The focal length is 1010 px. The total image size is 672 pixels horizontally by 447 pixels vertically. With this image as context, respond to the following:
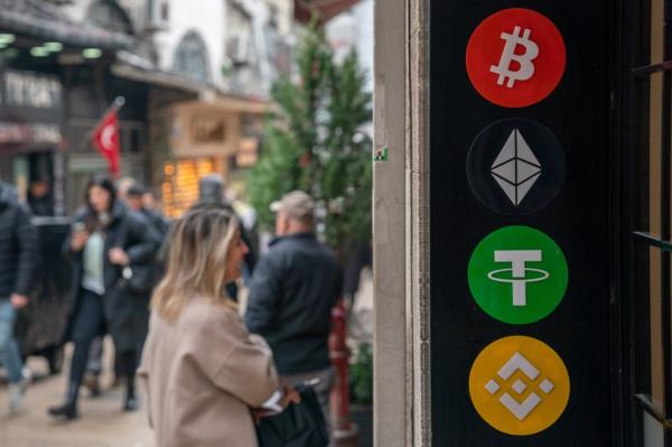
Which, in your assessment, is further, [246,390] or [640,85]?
[246,390]

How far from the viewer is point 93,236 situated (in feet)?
27.3

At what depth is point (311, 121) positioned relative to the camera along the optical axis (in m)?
7.46

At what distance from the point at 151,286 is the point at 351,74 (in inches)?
97.5

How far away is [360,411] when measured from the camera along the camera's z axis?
669cm

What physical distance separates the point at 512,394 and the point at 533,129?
0.77 m

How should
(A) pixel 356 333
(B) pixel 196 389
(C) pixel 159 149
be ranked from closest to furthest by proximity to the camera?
(B) pixel 196 389
(A) pixel 356 333
(C) pixel 159 149

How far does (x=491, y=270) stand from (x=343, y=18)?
19704 mm

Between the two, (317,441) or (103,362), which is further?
(103,362)

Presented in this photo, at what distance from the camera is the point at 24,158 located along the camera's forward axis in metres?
15.6

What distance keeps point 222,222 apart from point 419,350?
1.38 m

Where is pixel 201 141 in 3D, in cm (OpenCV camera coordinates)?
(-366, -222, 2753)

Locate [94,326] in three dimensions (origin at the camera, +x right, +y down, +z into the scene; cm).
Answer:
(-196, 84, 825)

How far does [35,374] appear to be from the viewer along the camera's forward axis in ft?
32.1

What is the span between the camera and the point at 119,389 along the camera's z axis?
363 inches

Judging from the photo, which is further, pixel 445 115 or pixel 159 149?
pixel 159 149

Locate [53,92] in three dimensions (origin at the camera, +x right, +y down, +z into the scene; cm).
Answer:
(-450, -209, 1614)

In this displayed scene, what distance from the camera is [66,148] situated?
663 inches

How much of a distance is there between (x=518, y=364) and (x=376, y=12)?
119 cm

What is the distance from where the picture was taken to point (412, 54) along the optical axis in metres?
3.10

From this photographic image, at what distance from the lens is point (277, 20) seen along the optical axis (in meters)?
41.2

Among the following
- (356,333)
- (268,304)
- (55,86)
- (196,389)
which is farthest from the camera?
(55,86)

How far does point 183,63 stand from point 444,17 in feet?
78.6
